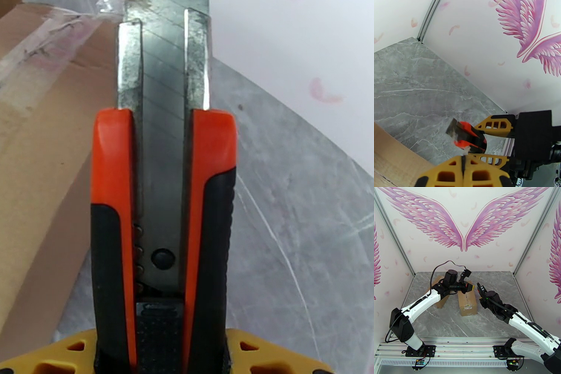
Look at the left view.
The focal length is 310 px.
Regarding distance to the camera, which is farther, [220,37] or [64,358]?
[220,37]

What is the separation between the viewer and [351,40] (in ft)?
1.33

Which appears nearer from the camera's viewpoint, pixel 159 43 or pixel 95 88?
pixel 159 43

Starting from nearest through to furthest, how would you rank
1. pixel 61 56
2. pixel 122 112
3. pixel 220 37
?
1. pixel 122 112
2. pixel 61 56
3. pixel 220 37

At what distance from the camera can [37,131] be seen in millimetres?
142

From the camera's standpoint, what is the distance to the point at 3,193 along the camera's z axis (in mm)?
122

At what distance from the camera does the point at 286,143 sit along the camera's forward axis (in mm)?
499

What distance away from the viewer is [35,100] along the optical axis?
0.15 meters

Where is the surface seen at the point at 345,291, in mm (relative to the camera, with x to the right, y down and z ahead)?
(245, 158, 410)

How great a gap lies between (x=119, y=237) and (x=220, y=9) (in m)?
0.50

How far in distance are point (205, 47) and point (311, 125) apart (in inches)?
21.93

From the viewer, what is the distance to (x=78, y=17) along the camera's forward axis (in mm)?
190

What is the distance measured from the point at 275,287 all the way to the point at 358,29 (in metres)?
0.41

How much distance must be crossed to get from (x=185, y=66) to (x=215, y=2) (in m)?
0.48

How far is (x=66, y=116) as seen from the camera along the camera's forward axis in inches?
6.03

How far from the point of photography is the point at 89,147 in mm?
152

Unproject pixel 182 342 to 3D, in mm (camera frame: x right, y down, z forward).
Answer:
(-1, 37, 69)

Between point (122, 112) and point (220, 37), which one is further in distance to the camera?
point (220, 37)

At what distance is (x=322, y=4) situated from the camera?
384 mm

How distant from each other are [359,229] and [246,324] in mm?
297

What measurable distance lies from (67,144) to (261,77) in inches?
18.15

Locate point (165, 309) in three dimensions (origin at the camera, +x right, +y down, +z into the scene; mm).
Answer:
(-4, 27, 67)

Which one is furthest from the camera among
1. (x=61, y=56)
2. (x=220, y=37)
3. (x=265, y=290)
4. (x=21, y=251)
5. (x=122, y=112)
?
(x=220, y=37)
